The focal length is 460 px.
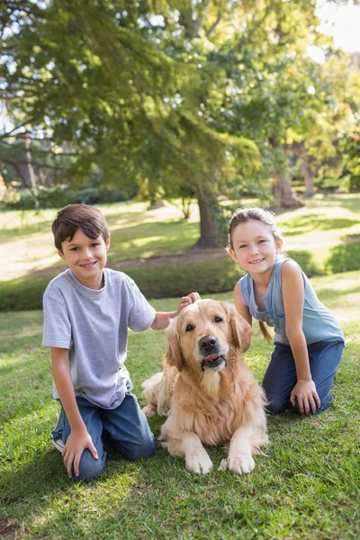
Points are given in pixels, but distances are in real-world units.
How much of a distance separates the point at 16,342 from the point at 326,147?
23110 millimetres

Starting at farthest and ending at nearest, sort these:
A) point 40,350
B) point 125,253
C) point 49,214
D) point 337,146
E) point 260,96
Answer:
point 337,146 → point 125,253 → point 260,96 → point 49,214 → point 40,350

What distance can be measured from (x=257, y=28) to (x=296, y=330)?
44.1 ft

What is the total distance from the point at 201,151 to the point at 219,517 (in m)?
7.86

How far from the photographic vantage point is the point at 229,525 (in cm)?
220

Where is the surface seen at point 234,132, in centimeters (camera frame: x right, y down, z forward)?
(169, -425, 1432)

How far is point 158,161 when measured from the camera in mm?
9469

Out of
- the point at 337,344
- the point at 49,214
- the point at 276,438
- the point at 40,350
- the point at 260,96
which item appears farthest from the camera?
the point at 260,96

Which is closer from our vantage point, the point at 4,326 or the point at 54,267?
the point at 4,326

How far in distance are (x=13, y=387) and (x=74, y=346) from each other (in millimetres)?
2341

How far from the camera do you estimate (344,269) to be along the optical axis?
12430mm

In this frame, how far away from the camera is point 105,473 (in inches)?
114

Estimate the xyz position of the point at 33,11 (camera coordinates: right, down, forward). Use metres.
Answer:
(-2.80, -4.96, 8.86)

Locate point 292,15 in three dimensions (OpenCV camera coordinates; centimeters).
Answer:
(306, -694, 1262)

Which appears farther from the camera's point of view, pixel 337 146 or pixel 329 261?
pixel 337 146

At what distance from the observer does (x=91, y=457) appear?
9.28 feet

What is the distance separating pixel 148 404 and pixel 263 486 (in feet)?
5.53

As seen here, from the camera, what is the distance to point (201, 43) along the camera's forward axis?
14477mm

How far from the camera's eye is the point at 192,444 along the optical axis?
2.90 metres

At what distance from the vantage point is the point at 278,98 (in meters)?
14.7

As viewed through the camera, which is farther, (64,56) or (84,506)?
(64,56)

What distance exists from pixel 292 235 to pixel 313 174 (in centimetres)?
2472

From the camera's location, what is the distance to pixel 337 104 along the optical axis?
19984mm
